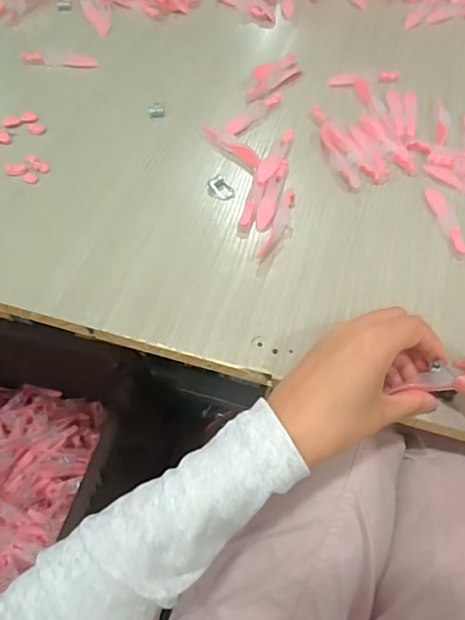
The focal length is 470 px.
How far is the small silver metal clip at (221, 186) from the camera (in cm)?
40.1
